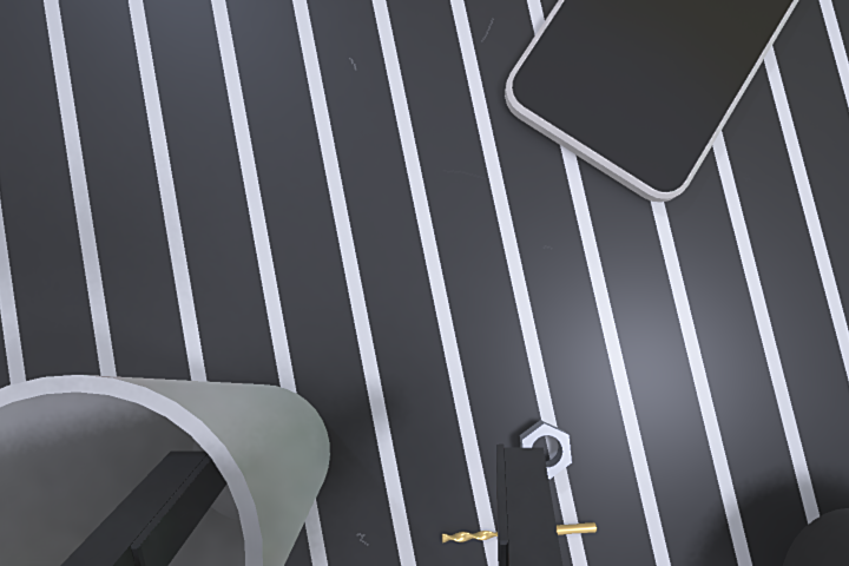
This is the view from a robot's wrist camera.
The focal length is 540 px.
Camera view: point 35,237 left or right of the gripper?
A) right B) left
B
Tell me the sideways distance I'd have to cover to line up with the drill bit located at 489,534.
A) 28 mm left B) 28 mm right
B
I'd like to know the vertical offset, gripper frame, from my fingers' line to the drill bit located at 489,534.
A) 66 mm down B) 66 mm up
A
